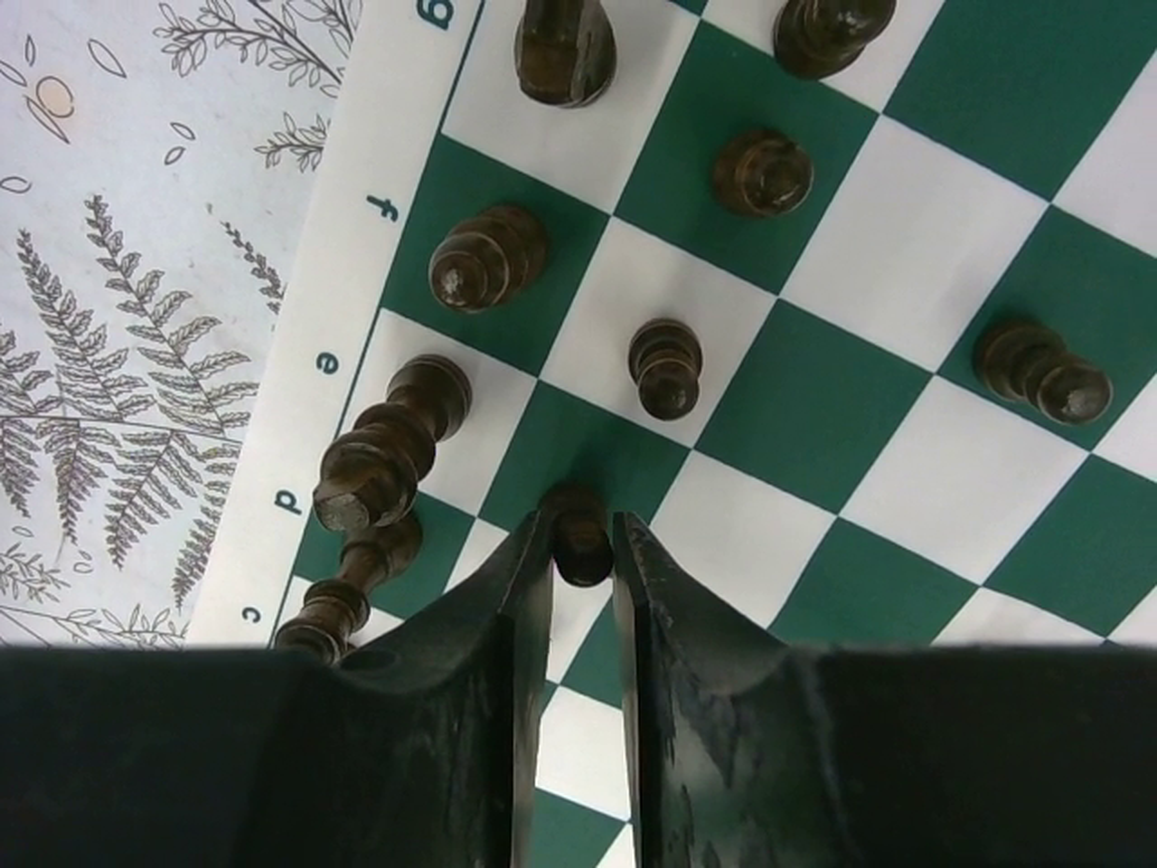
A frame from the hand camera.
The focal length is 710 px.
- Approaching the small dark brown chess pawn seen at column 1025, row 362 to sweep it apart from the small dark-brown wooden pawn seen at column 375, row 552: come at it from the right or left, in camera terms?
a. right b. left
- b
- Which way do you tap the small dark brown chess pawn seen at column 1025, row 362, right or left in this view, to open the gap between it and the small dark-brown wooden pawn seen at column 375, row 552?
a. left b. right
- b
